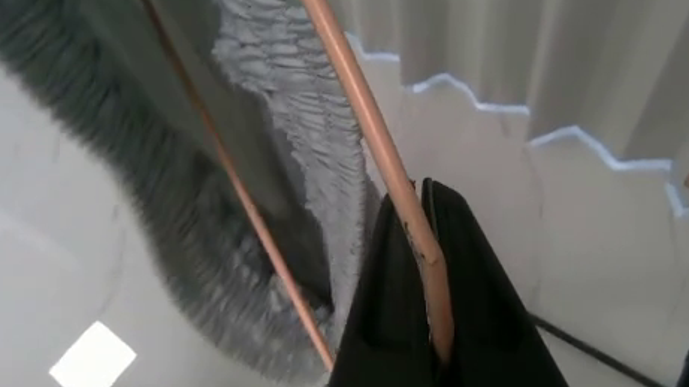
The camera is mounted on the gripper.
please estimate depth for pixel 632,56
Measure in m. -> Estimated at 1.013 metres.
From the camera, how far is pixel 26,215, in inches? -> Maybe 57.3 inches.
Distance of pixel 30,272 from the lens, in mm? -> 1350 millimetres.
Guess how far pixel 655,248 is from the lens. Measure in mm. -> It's 1088 millimetres away.
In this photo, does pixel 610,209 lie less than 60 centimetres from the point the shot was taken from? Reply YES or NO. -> NO
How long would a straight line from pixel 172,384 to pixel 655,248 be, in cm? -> That's roughly 118.7 centimetres.
